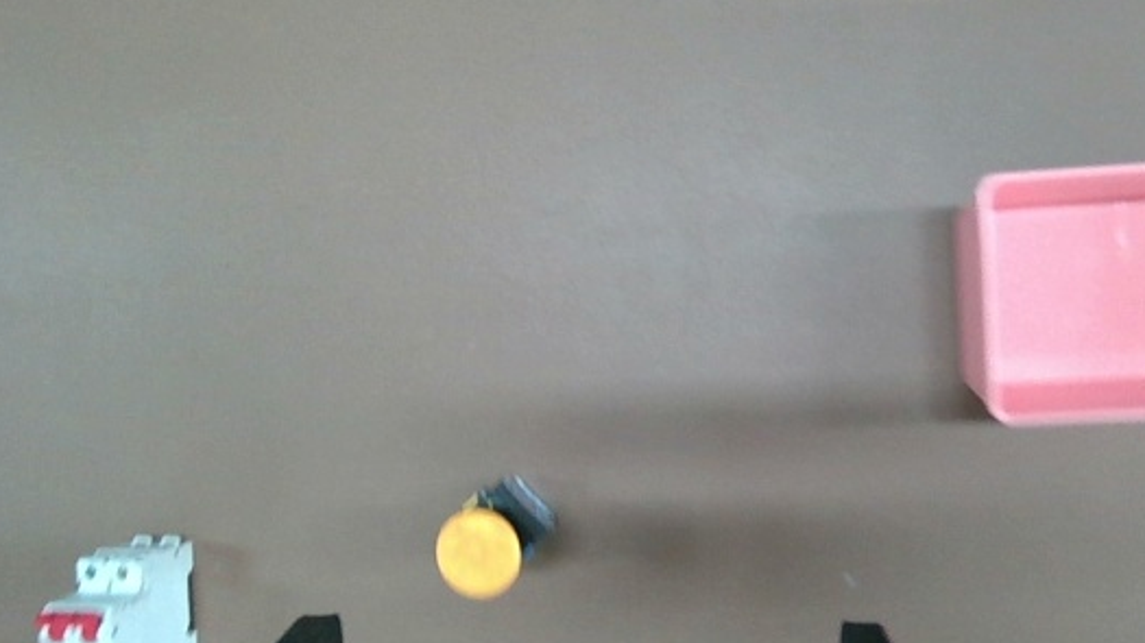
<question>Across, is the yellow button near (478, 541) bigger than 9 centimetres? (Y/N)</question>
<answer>N</answer>
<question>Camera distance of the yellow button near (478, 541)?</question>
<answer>0.381 metres</answer>
